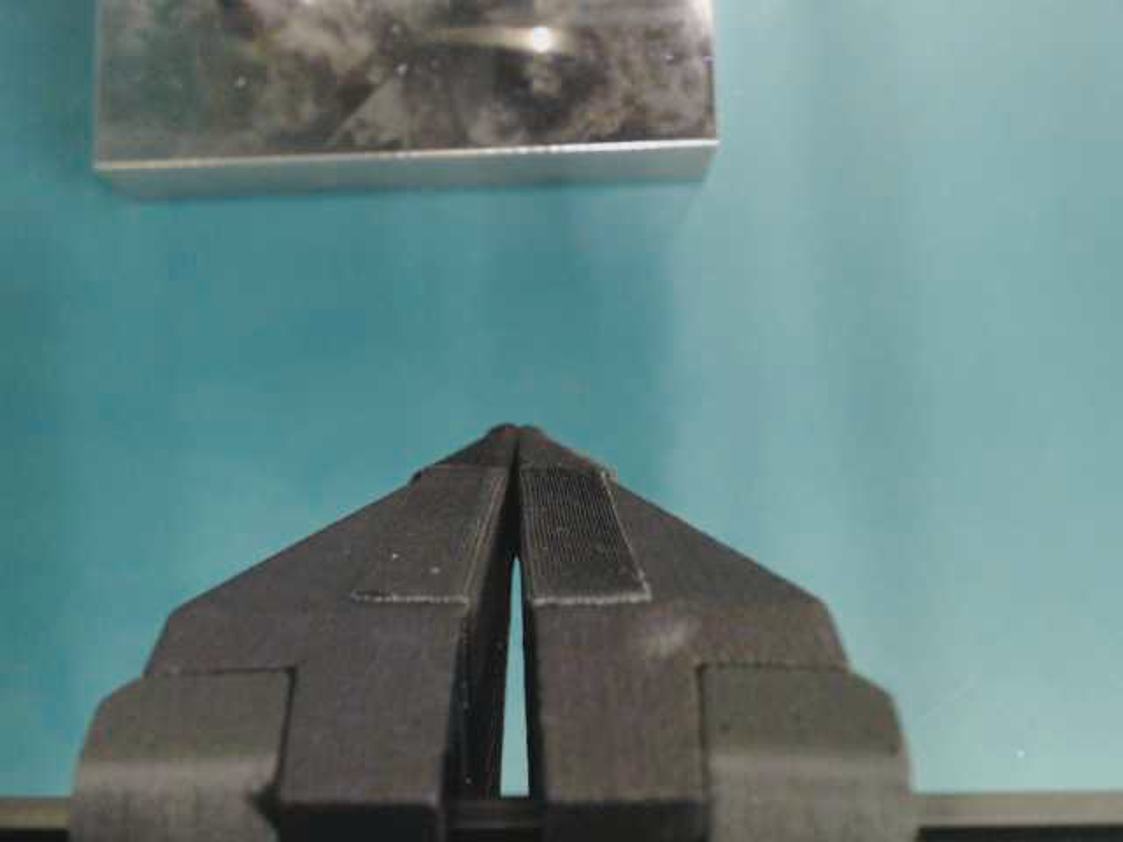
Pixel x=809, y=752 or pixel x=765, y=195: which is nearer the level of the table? pixel x=765, y=195
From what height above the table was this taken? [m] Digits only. 0.272
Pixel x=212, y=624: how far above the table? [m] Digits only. 0.195
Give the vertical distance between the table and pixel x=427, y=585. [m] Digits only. 0.189
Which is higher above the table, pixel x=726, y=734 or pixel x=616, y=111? pixel x=726, y=734
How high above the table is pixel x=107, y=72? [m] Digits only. 0.022
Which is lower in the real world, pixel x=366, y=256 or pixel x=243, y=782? pixel x=366, y=256
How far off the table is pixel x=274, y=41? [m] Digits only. 0.022
